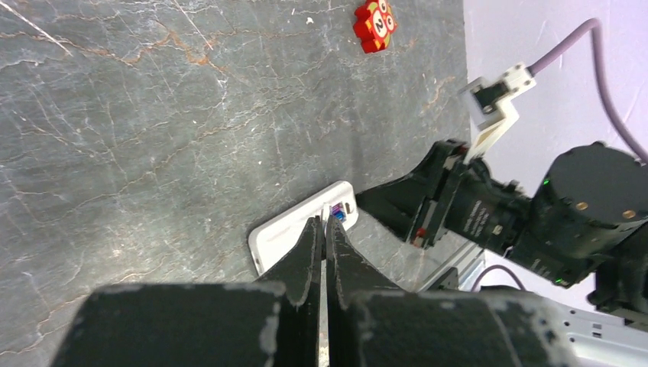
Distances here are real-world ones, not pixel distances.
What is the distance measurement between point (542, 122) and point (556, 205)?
55.5 centimetres

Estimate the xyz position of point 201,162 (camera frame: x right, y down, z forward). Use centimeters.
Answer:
(-9.1, -1.5, 23.4)

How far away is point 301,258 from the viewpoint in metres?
0.097

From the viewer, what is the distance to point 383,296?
1.31 inches

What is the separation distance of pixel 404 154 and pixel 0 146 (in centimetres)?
41.5

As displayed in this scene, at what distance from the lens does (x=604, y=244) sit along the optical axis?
20.1 cm

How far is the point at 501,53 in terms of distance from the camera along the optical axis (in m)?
0.680

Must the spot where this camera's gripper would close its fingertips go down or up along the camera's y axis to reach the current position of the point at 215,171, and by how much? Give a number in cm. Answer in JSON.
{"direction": "up", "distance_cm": 2.8}

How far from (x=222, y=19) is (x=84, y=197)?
6.21 inches

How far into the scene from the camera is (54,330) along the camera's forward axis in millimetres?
170

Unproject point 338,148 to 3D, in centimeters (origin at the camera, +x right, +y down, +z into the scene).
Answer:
(1.0, -3.8, 35.5)

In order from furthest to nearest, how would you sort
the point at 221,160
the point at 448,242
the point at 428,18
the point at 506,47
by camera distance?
the point at 506,47 > the point at 448,242 > the point at 428,18 > the point at 221,160

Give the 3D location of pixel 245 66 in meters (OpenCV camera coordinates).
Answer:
(-0.067, -0.094, 0.264)

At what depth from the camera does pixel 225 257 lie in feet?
0.816

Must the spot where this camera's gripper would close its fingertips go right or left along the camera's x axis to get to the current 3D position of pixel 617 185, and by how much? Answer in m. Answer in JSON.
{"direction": "right", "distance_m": 0.170}

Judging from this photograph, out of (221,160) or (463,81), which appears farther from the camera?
(463,81)

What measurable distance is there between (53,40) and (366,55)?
30.8 cm

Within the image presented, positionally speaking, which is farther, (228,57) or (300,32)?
(300,32)

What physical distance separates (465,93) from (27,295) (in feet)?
1.016

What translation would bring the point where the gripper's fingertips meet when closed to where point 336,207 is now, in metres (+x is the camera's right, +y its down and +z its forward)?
(0.010, 0.004, 0.174)

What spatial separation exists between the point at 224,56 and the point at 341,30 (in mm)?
163

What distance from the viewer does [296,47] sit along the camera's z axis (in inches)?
12.11

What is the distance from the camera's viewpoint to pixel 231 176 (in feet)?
0.830

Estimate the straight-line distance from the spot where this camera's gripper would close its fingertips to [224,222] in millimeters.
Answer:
126

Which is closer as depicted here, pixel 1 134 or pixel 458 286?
pixel 1 134

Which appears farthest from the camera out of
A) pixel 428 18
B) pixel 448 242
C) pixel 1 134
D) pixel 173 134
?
pixel 448 242

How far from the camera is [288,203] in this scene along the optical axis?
29.9cm
